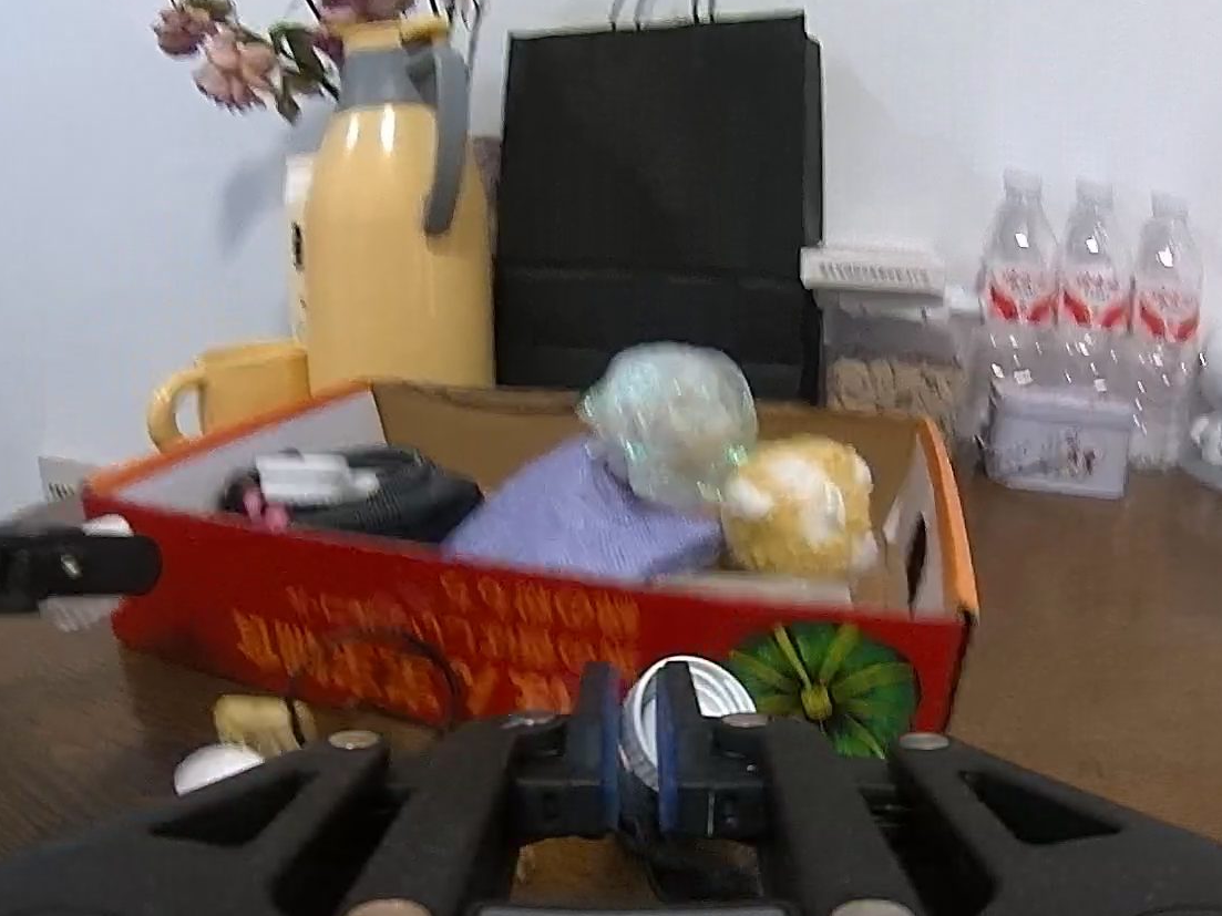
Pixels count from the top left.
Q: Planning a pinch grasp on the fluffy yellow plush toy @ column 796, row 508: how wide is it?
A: 5.3 cm
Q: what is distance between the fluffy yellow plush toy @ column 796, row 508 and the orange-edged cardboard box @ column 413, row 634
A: 13.1 cm
